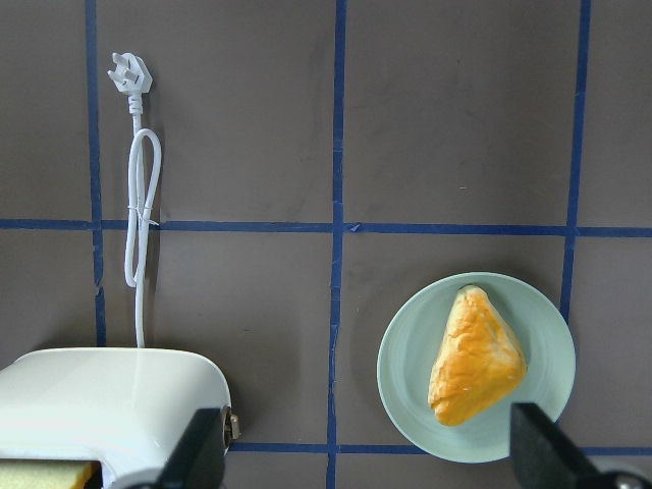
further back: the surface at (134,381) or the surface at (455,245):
The surface at (455,245).
